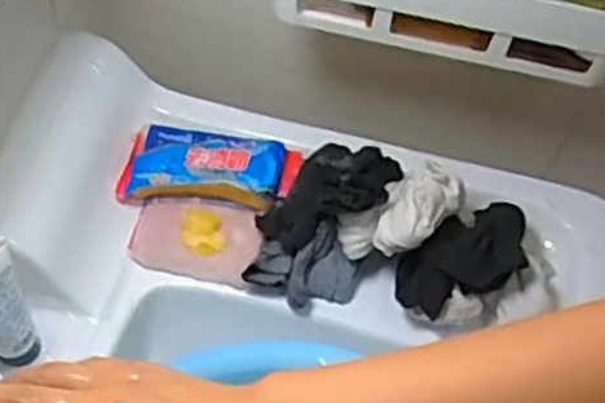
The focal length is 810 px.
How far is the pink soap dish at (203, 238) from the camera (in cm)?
69.2
